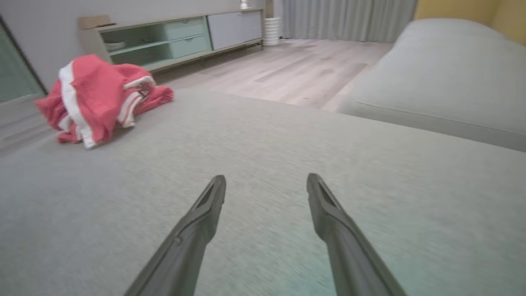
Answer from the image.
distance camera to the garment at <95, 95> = 29.6cm.
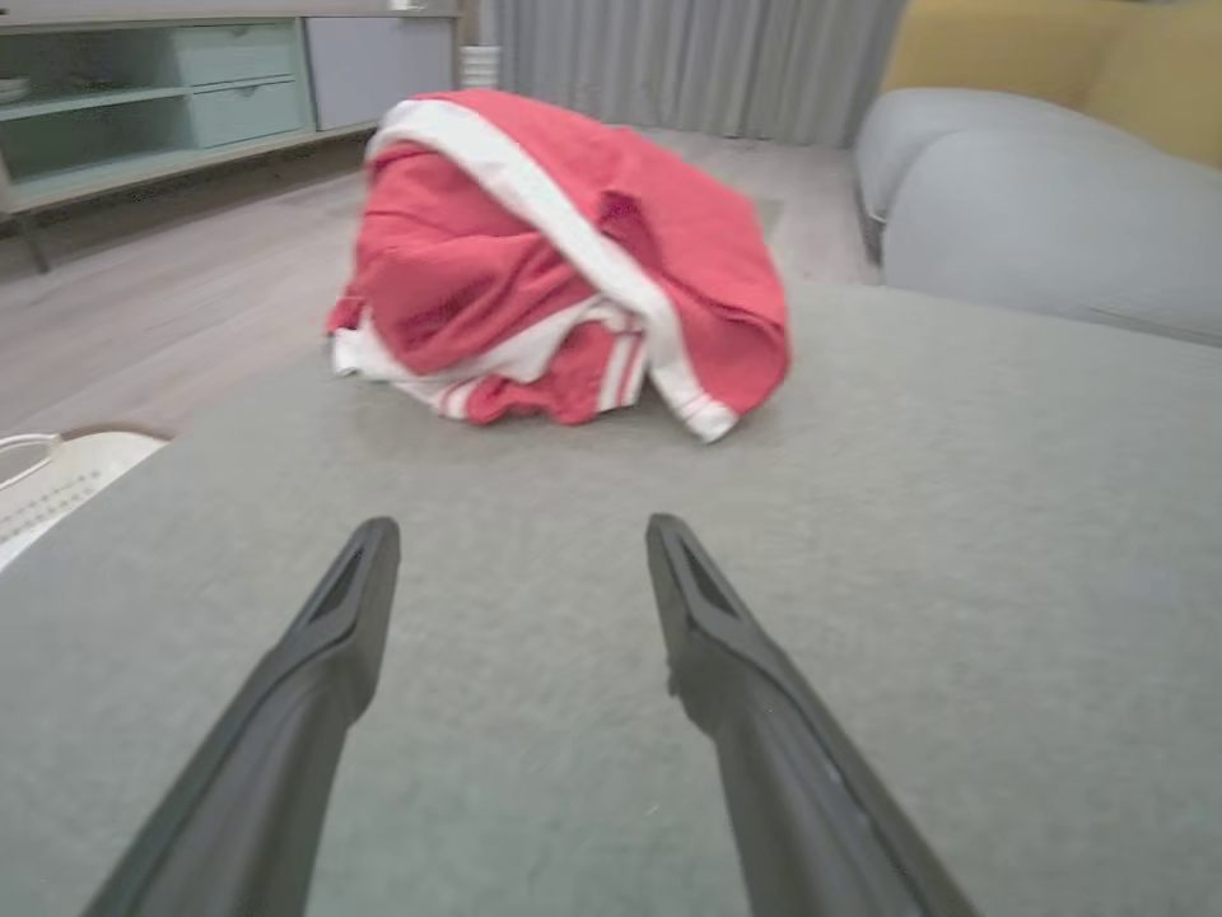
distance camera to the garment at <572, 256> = 24.0cm.
